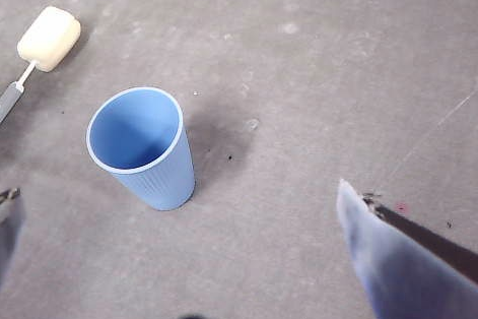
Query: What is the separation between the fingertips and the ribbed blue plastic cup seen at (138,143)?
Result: Close to 30.5 cm.
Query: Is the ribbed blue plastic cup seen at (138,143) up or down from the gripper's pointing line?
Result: Move the gripper down.
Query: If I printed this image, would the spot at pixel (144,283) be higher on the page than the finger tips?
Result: No.
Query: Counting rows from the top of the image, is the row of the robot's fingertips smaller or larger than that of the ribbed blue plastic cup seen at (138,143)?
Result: The row number is larger for the robot's fingertips.
